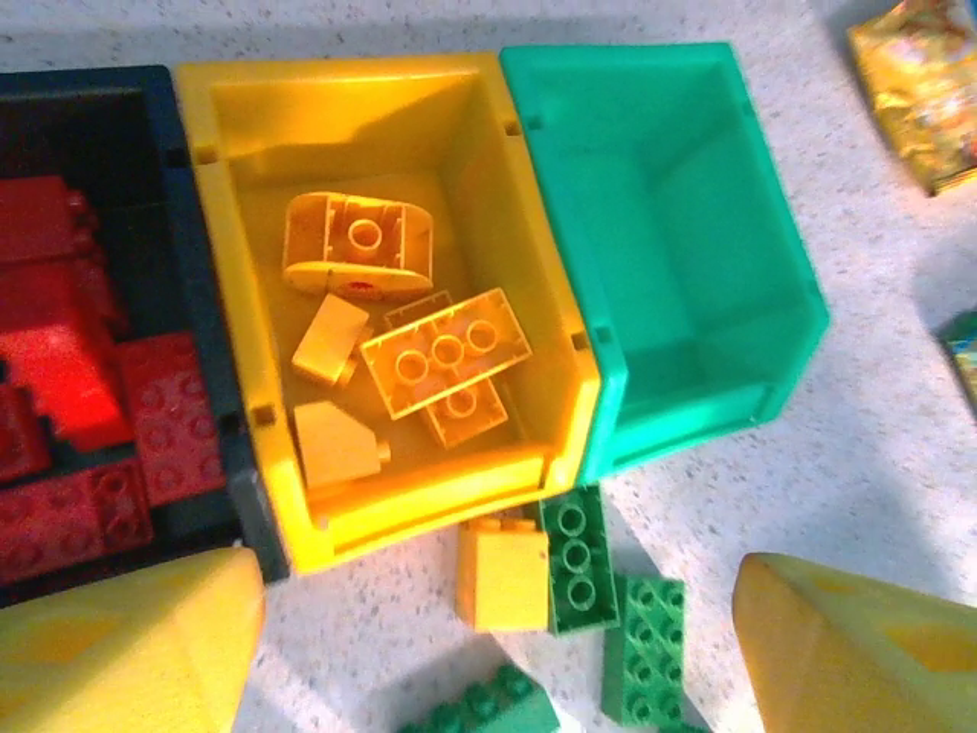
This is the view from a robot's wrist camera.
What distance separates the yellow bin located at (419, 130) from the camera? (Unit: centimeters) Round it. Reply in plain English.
The yellow bin located at (419, 130) is at a depth of 26 centimeters.
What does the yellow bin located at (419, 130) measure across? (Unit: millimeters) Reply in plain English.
The yellow bin located at (419, 130) measures 119 millimeters across.
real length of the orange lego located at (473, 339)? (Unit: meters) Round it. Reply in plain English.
Along its longest axis, the orange lego located at (473, 339) measures 0.06 meters.
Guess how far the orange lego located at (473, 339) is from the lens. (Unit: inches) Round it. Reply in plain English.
In camera coordinates, the orange lego located at (473, 339) has a depth of 10 inches.
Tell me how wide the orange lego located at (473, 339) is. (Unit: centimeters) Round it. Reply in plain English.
Measured across, the orange lego located at (473, 339) comes to 3 centimeters.
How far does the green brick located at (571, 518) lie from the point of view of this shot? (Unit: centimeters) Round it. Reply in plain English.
The depth of the green brick located at (571, 518) is 27 centimeters.
